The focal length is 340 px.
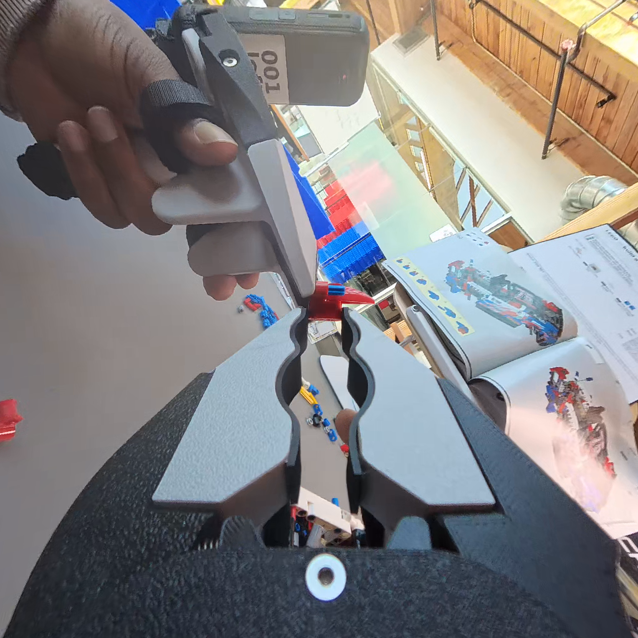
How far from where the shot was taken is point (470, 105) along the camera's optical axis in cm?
465.0

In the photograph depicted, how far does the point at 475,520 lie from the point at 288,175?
5.32 inches

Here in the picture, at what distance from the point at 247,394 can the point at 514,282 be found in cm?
55.3

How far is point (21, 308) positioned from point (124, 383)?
0.06 meters

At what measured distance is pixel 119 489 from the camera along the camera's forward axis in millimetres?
64

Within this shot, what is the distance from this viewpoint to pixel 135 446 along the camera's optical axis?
0.07 metres

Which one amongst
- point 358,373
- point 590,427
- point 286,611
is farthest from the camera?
point 590,427

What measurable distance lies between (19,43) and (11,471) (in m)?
0.19

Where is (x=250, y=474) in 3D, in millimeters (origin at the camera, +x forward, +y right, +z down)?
(66, -14, 32)

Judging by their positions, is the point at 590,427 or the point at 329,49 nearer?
the point at 329,49

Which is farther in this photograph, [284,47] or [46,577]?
[284,47]

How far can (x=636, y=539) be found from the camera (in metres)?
0.39

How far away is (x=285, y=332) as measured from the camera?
0.11m

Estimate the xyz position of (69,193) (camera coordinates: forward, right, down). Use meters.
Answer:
(0.182, -0.128, -0.063)

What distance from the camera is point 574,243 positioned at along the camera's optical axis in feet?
1.96

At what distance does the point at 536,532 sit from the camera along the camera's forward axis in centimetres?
5.5

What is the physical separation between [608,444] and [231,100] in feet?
1.82

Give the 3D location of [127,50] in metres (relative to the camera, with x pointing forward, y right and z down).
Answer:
(0.158, -0.083, -0.115)

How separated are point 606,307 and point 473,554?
2.106 ft

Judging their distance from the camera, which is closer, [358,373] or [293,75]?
[358,373]

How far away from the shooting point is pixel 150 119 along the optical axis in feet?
0.47

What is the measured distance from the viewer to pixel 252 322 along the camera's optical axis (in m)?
0.39

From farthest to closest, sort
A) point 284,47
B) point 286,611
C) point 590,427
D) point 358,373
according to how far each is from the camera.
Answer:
point 590,427 > point 284,47 > point 358,373 > point 286,611
